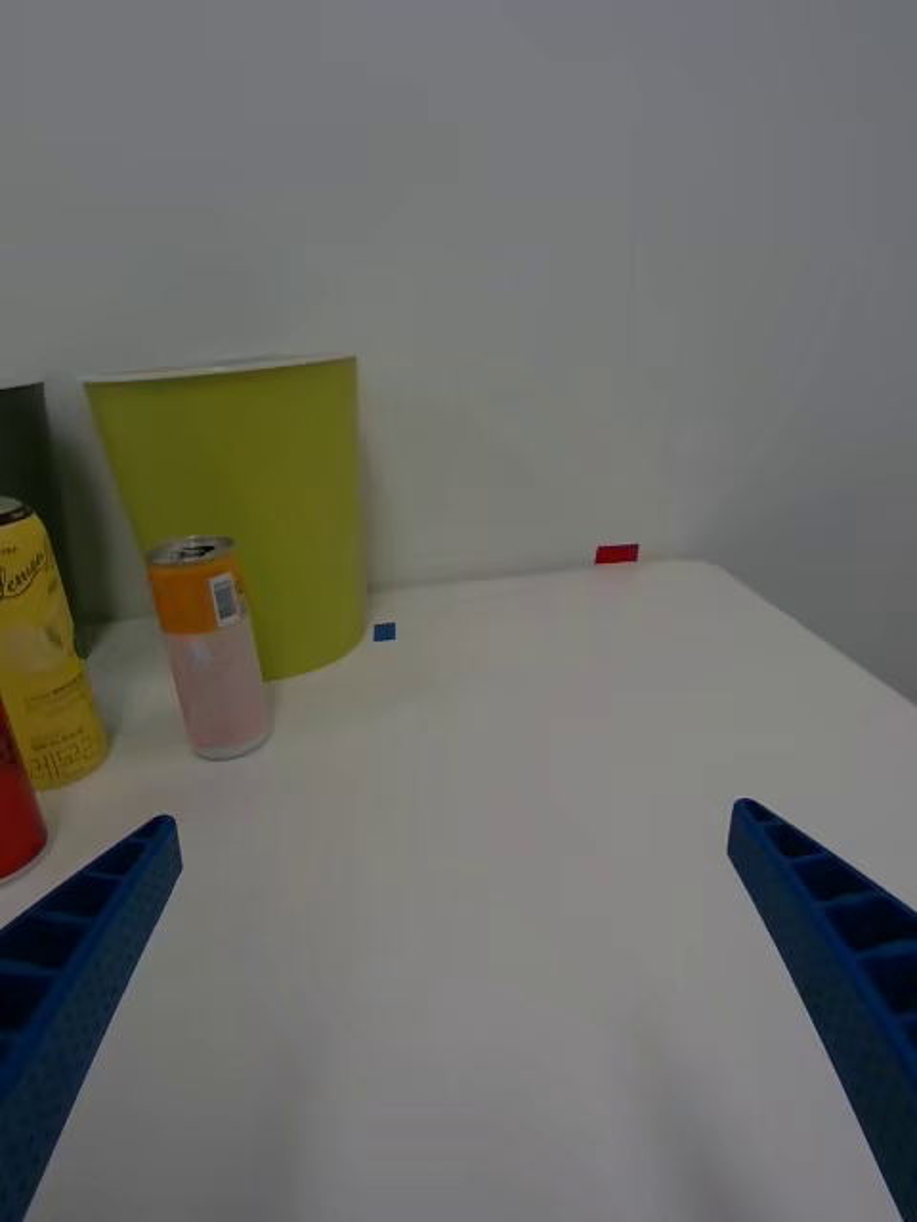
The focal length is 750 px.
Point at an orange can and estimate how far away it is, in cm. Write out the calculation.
Location: (213, 644)
Endpoints: (185, 539), (238, 756)
Apparent size = sqrt((238 - 185)^2 + (756 - 539)^2) = 223 px
Real size ≈ 13.9 cm
Distance = focal length * real size / apparent size = 750 * 13.9 / 223 = 46.7 cm
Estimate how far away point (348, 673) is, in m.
0.578
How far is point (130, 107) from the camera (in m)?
0.561
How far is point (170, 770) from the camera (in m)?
0.468
